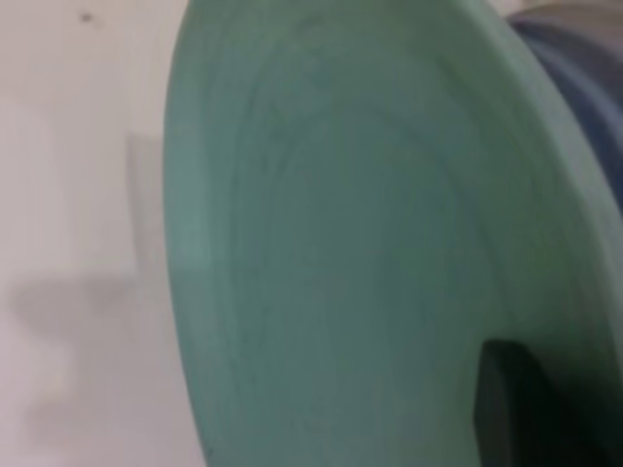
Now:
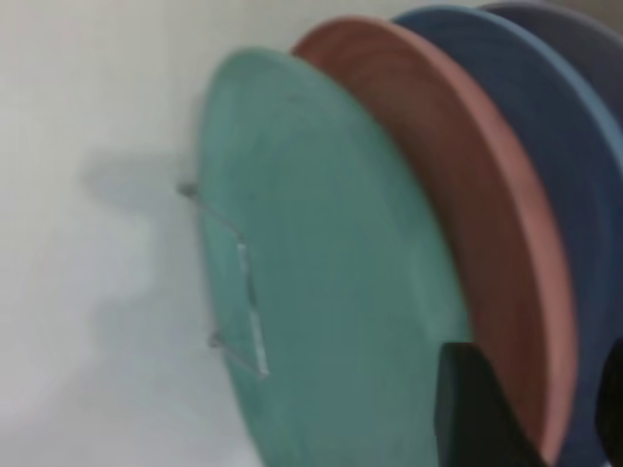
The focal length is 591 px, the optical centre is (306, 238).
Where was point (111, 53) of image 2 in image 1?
[146, 123]
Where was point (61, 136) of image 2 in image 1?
[116, 199]
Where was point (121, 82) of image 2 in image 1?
[157, 146]
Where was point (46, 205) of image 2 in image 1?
[111, 261]
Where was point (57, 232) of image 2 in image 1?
[124, 282]
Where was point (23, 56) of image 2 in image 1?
[75, 137]
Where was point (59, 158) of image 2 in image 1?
[117, 218]
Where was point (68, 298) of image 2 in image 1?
[141, 339]
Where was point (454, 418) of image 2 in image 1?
on the gripper
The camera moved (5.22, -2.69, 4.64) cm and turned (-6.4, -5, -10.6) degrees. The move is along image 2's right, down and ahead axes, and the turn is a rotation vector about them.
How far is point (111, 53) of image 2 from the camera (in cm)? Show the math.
In image 1: (146, 123)
Lens distortion: small
With the camera's turn undone = (146, 123) rotated by (6.4, 5, 10.6) degrees = (226, 32)
Shift in x = 226 - 111 = 115 px
Pixels from centre = 226 - 306 = -80 px
Depth = (focal length * move right - pixels from centre * move ahead) / shift = (591 * 5.22 - (-80) * 4.64) / 115 = (3085.02 - (-371.2)) / 115 = 3456.22 / 115 = 30.1 cm
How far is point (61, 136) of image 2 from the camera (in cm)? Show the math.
In image 1: (116, 199)
Lens distortion: small
With the camera's turn undone = (116, 199) rotated by (6.4, 5, 10.6) degrees = (185, 104)
Shift in x = 185 - 61 = 124 px
Pixels from centre = 185 - 306 = -121 px
Depth = (focal length * move right - pixels from centre * move ahead) / shift = (591 * 5.22 - (-121) * 4.64) / 124 = (3085.02 - (-561.44)) / 124 = 3646.46 / 124 = 29.4 cm
